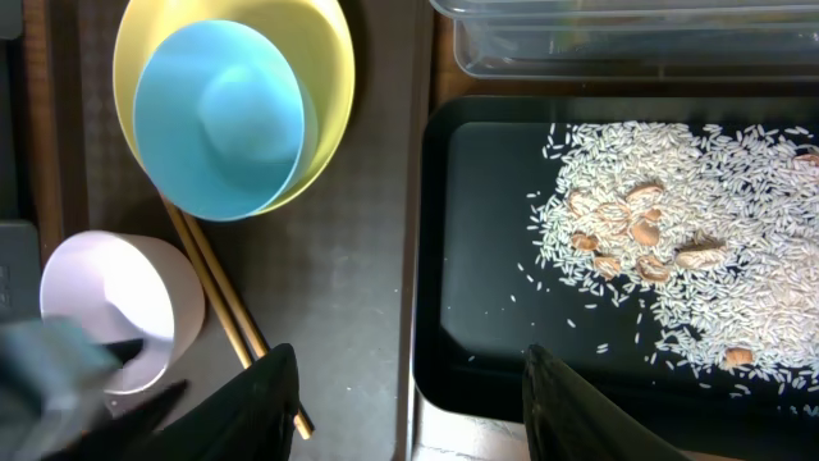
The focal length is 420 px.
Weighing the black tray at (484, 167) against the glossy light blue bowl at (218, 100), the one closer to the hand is the black tray.
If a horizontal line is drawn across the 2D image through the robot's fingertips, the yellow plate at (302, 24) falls above it.
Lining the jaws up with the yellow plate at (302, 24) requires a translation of 7.1 cm to the left and 8.0 cm up.
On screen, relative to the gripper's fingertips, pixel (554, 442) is lower.
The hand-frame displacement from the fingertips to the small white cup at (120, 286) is 23.8 cm to the left, 11.4 cm down and 21.7 cm forward.
